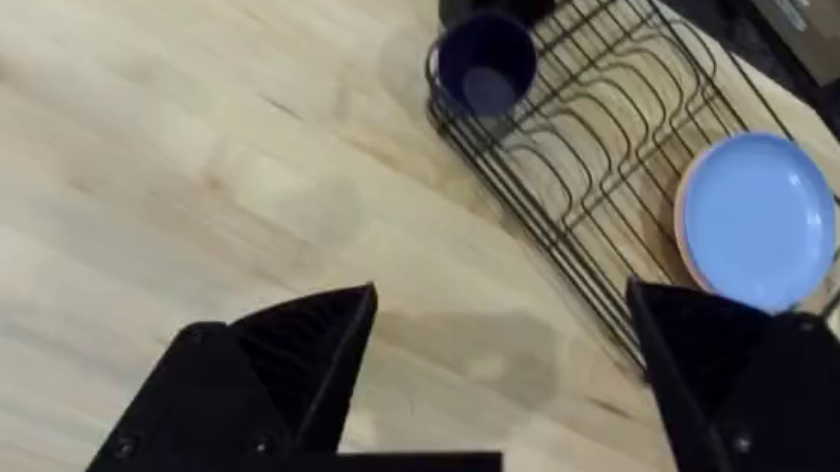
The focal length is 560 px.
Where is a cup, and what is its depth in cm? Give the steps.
Pixel: (486, 64)
Endpoints: (435, 63), (536, 63)
Size in pixels = 536 - 435 = 101 px
Real size ≈ 8.3 cm
Distance = focal length × real size / size in pixels = 560 × 8.3 / 101 = 46.0 cm
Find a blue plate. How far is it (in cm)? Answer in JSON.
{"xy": [757, 216], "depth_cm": 56.4}
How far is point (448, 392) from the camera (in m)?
0.487
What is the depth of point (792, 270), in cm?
56.0
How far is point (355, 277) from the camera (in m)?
0.475
